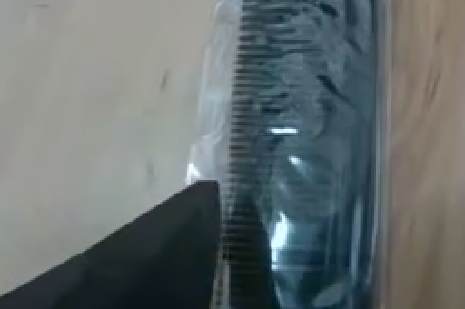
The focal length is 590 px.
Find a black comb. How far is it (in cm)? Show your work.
Pixel: (300, 228)
Edge pixels: (233, 90), (379, 96)
Apparent size = √((379 − 233)² + (96 − 90)²) = 146 px
True size ≈ 2.7 cm
Distance = focal length × true size ÷ apparent size = 590 × 2.7 ÷ 146 = 10.9 cm
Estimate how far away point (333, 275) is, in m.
0.10
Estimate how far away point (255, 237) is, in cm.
10.3
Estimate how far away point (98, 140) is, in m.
0.12
